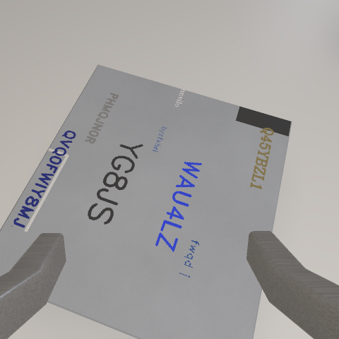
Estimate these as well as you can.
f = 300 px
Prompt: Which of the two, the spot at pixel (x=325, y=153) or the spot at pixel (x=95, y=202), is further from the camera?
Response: The spot at pixel (x=325, y=153)

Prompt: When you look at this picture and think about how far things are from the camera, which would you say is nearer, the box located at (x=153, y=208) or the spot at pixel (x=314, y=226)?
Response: The box located at (x=153, y=208)

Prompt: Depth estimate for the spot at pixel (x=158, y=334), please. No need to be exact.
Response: 14 cm

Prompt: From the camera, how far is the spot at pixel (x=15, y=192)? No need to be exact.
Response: 22 cm

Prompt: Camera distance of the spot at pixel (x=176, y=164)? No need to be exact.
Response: 19 cm

